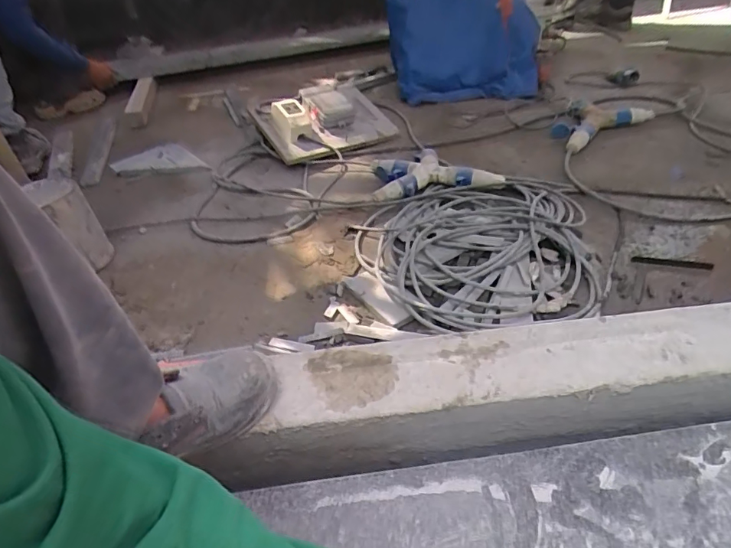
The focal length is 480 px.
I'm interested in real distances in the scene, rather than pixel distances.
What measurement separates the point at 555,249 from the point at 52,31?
7.009 feet

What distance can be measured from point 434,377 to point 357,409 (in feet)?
0.340

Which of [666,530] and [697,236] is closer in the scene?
[666,530]

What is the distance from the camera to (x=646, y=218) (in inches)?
45.01

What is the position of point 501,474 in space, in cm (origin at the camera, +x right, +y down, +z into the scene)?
(14.3, 21.1, 50.3)

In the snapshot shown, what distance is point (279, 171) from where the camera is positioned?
4.610 feet

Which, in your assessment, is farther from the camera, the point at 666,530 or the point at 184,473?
the point at 666,530

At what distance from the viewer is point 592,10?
2301mm

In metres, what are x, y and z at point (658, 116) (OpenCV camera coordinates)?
(0.916, -0.492, 1.499)

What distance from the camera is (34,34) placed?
1.851 metres

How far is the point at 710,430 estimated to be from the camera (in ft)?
1.711

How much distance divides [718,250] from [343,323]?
80.5 cm

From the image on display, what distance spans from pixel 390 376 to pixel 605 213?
0.829 m

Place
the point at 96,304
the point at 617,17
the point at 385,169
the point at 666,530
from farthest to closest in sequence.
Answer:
the point at 617,17 > the point at 385,169 > the point at 666,530 > the point at 96,304

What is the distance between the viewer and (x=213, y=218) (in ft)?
4.171

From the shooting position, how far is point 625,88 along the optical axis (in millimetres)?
1746

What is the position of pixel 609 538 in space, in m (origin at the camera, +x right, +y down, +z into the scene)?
(0.230, 0.249, 0.452)

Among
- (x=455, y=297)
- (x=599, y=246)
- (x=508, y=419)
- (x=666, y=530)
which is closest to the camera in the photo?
(x=666, y=530)

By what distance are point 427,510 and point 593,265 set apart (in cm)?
72.9

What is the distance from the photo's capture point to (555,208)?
3.683 feet

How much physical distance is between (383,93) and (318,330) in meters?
1.187

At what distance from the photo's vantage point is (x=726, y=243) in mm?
1033

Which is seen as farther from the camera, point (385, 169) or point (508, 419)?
point (385, 169)
